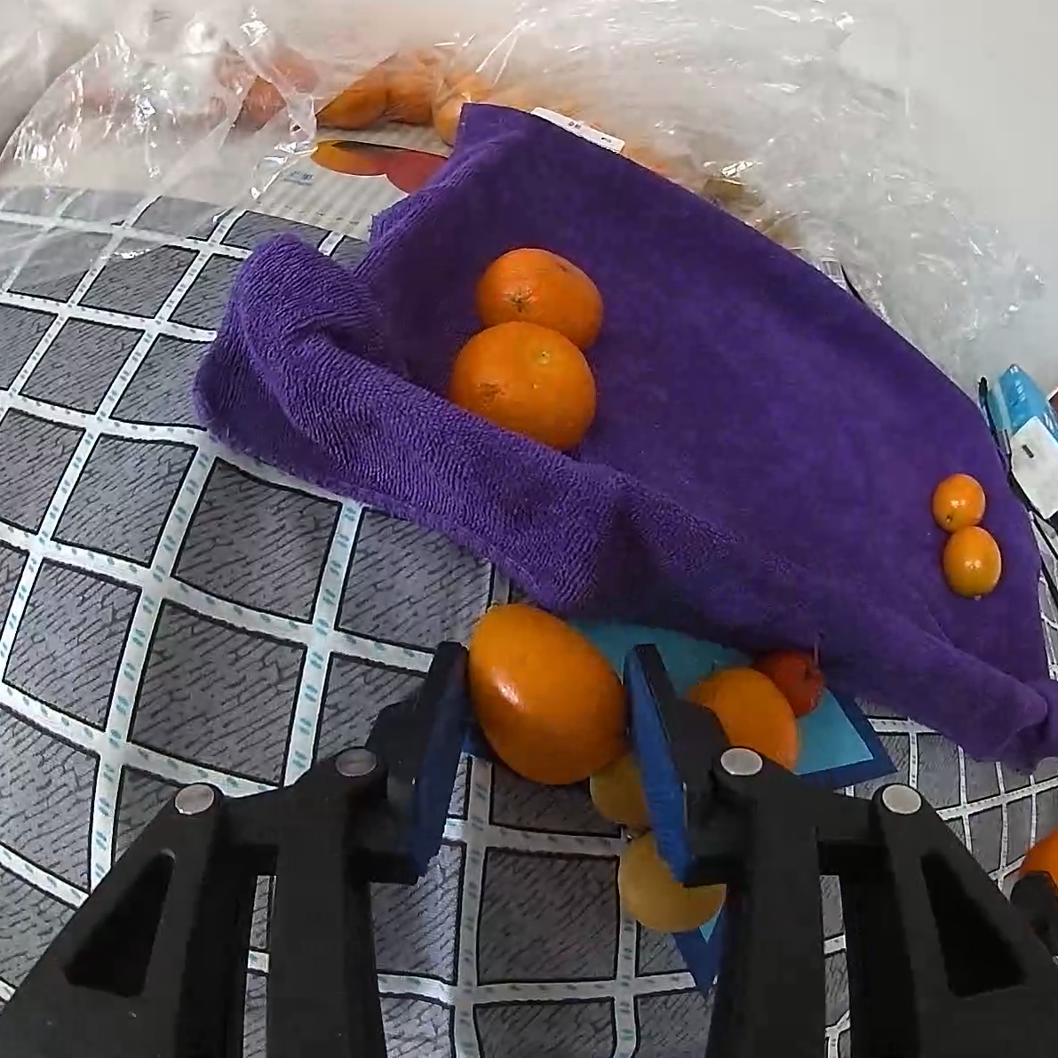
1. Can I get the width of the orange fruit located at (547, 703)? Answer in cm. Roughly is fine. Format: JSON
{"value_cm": 3}
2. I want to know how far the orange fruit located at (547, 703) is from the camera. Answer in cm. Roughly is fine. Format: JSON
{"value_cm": 10}
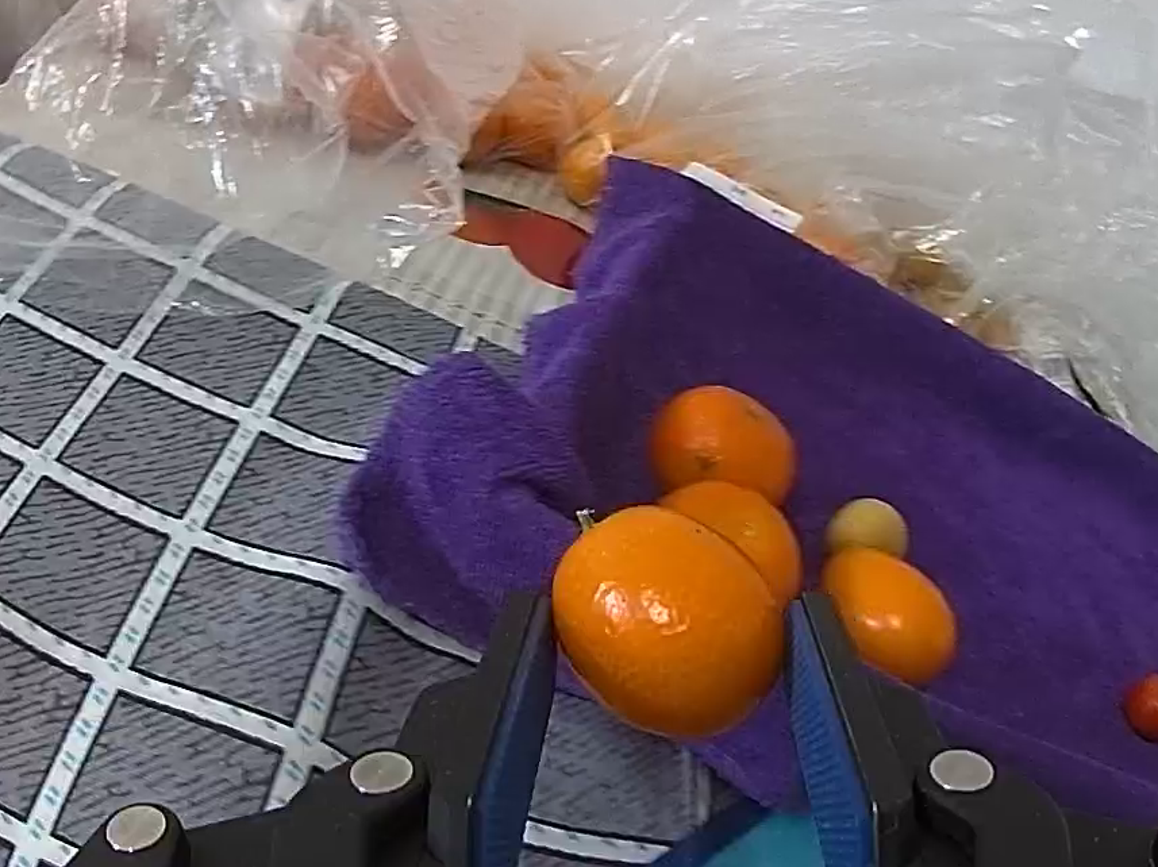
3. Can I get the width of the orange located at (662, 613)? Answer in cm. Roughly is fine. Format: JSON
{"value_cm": 3}
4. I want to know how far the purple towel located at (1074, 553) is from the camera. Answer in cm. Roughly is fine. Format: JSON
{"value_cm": 31}
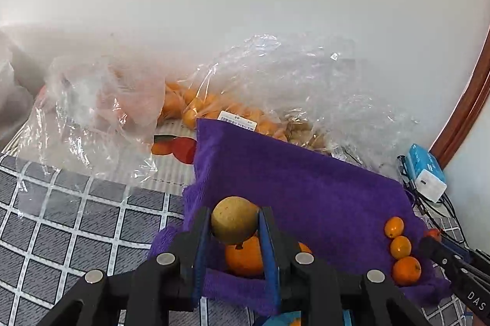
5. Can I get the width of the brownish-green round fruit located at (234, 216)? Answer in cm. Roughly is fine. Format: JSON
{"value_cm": 2}
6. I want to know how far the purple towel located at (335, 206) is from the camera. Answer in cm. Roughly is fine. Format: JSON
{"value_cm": 31}
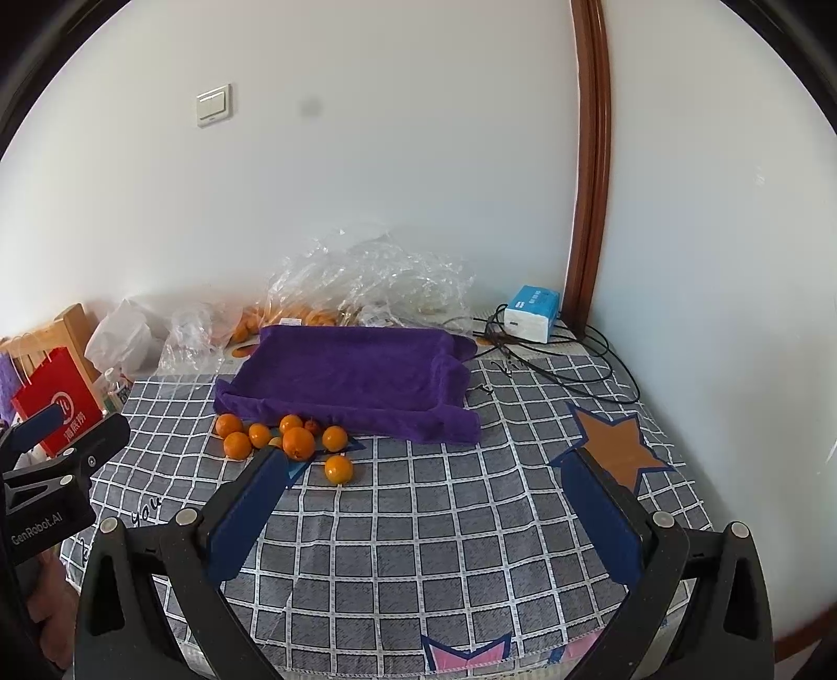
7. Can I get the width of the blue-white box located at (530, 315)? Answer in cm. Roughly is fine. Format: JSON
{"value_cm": 10}
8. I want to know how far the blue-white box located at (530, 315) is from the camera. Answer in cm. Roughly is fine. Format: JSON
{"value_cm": 57}
